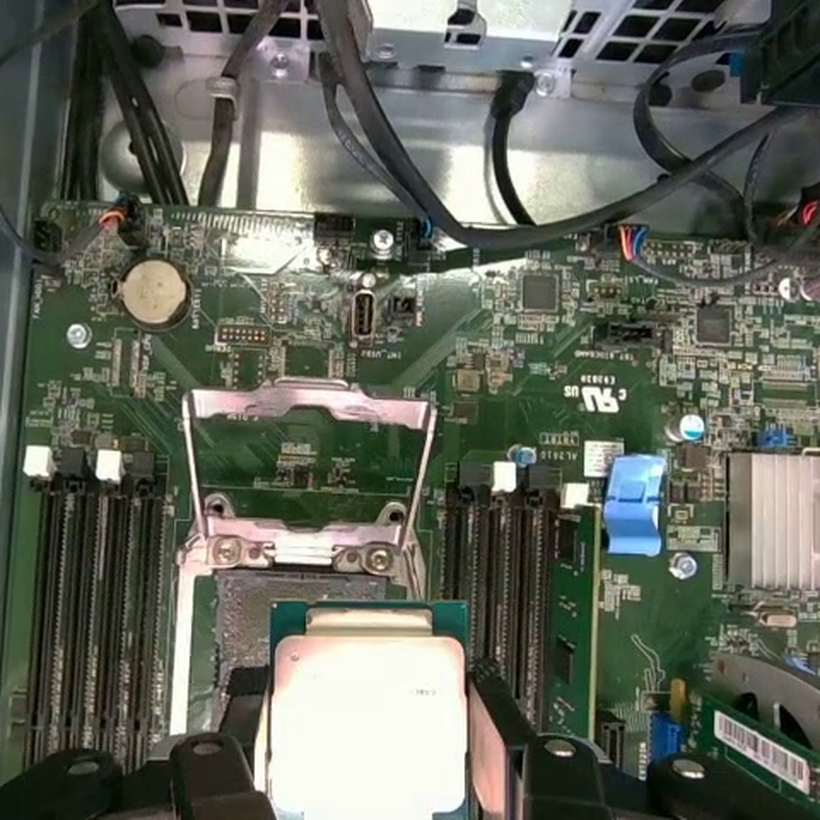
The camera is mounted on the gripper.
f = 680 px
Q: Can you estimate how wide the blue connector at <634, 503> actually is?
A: The blue connector at <634, 503>: about 1.8 cm.
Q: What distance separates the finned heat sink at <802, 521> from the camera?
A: Looks like 20.3 cm.
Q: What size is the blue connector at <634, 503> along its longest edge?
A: around 3.1 cm
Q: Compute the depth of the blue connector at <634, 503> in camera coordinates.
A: About 21.1 cm from the camera.
